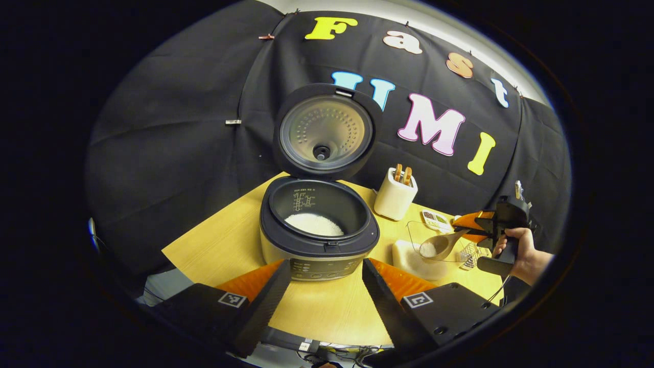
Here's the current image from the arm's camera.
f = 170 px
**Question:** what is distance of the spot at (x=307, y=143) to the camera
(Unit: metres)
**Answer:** Depth: 0.356 metres.

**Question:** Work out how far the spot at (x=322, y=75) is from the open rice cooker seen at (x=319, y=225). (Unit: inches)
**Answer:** About 32.4 inches, straight-line.

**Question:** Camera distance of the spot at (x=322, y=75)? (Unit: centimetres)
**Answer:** Around 67.3 centimetres.

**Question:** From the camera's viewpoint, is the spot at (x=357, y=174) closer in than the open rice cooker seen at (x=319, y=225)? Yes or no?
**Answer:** no

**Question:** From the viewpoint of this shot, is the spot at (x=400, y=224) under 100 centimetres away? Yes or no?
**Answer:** yes

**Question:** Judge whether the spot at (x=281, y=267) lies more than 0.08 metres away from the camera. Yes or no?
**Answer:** yes

